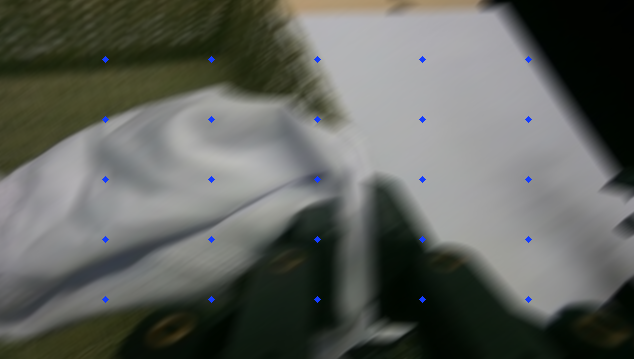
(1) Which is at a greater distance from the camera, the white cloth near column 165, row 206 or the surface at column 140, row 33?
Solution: surface at column 140, row 33
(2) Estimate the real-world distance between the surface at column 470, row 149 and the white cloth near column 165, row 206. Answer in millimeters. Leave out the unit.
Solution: 460
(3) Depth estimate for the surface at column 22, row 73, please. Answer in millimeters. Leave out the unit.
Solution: 274
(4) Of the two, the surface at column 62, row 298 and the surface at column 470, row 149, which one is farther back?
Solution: surface at column 470, row 149
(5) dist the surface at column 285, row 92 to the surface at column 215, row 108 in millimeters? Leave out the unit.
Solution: 194
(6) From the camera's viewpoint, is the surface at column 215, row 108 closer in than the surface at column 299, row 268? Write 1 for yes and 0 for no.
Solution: 0
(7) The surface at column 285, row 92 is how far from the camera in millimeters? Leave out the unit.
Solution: 280
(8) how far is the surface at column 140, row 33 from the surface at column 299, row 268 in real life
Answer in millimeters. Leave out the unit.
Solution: 324
